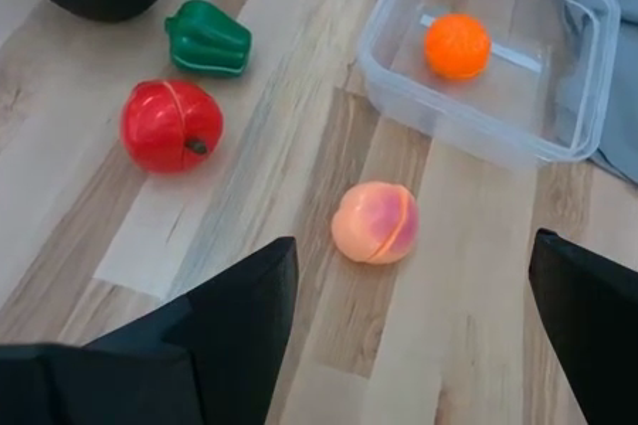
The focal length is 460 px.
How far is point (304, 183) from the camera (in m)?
0.317
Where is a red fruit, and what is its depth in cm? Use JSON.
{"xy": [170, 114], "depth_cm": 26.4}
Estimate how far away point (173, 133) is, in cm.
26.4
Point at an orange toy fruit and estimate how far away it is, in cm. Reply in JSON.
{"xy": [457, 40], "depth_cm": 34.7}
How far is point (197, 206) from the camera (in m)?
0.296
